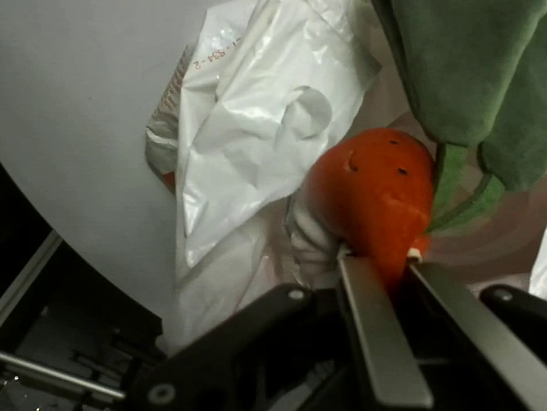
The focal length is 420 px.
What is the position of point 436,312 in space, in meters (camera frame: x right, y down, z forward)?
(0.046, 0.030, 0.115)

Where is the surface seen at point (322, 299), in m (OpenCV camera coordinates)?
(0.015, 0.028, 0.125)

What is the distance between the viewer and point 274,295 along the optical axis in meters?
0.116

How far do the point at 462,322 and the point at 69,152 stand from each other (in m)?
0.412

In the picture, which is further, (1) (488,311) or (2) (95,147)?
(2) (95,147)

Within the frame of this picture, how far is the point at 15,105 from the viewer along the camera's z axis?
389mm

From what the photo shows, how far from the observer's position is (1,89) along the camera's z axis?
379 mm

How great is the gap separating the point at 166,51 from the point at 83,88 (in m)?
0.092

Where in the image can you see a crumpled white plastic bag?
[265, 131]

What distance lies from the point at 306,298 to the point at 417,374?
4.4 cm

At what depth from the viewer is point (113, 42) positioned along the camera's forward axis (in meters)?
0.316

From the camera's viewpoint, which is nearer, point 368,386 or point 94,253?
point 368,386

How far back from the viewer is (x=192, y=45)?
0.974 ft

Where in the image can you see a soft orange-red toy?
[370, 188]

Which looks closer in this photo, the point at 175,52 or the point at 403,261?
the point at 403,261

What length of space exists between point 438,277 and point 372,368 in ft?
0.179

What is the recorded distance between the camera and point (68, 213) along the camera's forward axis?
0.503m

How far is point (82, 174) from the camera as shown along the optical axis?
0.442 metres

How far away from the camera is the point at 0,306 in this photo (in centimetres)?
156.3
